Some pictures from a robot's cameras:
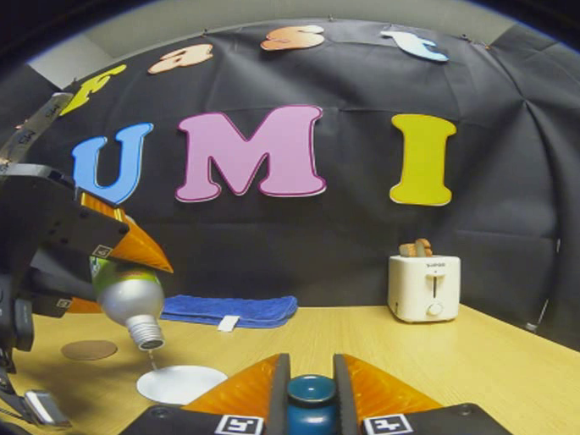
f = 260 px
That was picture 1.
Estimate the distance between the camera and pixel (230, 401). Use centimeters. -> Somewhere near 7.3 centimetres.
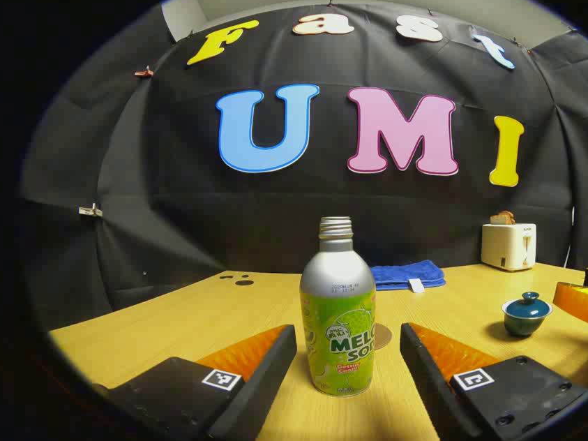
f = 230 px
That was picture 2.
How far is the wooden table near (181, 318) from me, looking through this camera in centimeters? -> Roughly 33.1 centimetres.
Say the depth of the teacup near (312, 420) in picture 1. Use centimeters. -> About 7.3 centimetres from the camera.
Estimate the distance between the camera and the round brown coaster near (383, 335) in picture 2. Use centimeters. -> It's roughly 24.5 centimetres from the lens.
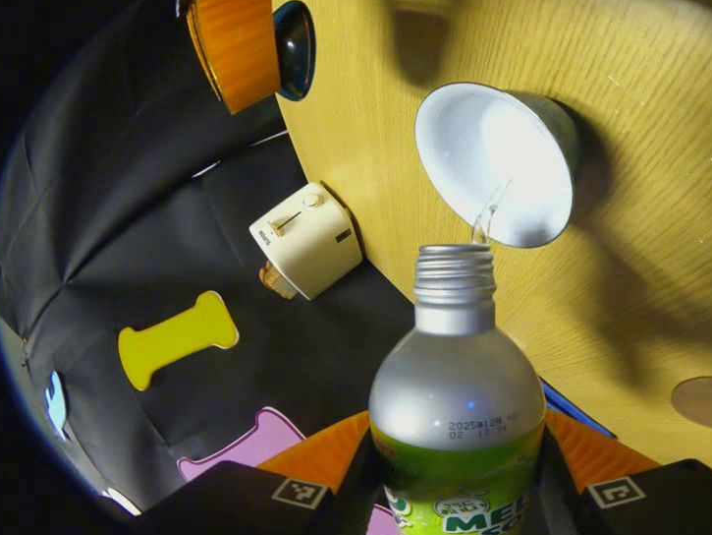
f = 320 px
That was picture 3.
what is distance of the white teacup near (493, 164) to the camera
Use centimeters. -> The white teacup near (493, 164) sits about 11.4 centimetres away.
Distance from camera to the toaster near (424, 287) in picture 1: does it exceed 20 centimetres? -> Yes
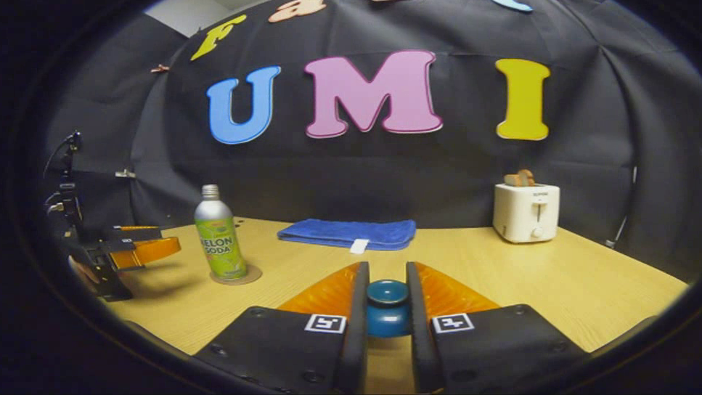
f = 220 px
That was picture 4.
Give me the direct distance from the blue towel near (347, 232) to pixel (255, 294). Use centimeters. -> Roughly 32.6 centimetres.
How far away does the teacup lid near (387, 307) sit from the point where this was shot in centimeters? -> Around 10.0 centimetres.
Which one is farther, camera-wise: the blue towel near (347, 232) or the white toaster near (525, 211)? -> The blue towel lies farther out.
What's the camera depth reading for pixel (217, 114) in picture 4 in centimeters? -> That's 56.5 centimetres.
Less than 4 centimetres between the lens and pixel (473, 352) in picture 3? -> No
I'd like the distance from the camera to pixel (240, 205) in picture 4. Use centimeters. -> Approximately 71.1 centimetres.
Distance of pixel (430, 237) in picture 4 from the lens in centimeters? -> The camera is 51.2 centimetres from pixel (430, 237) in picture 4.
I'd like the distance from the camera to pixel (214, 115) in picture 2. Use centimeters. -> Roughly 56.8 centimetres from the viewpoint.
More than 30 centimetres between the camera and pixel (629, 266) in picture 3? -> No
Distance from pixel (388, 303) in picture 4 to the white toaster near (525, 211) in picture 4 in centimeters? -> It's about 41.8 centimetres.
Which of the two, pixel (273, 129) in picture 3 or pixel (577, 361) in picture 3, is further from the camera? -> It would be pixel (273, 129) in picture 3.
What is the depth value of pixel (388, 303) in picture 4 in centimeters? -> I'd estimate 9.9 centimetres.
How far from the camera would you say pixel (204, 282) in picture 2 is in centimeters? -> It's about 57.8 centimetres away.
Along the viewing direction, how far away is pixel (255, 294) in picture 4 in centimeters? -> Pixel (255, 294) in picture 4 sits about 26.3 centimetres away.
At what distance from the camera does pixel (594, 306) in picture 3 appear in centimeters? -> Looks like 15.9 centimetres.
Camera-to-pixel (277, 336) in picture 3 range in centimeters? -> Somewhere near 52.7 centimetres.
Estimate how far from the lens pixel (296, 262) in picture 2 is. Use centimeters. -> Roughly 61.6 centimetres from the viewpoint.
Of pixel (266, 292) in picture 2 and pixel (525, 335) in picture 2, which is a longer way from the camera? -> Pixel (266, 292) in picture 2 is more distant.
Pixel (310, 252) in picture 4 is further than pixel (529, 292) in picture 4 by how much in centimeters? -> Pixel (310, 252) in picture 4 is 27.4 centimetres farther back.
